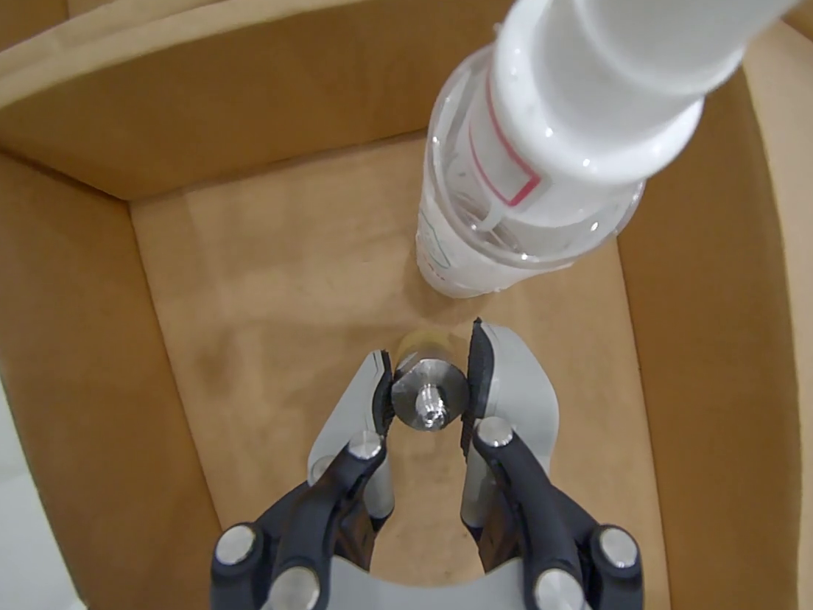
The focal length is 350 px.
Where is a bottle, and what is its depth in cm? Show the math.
Pixel: (551, 127)
Endpoints: (499, 32), (666, 164)
Size in the image = sqrt((666 - 499)**2 + (164 - 32)**2) = 213 px
True size ~ 2.5 cm
Distance from the camera = focal length * true size / size in the image = 350 * 2.5 / 213 = 4.1 cm
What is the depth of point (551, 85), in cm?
3.6
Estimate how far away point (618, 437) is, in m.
0.166
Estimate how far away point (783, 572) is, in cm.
11.3
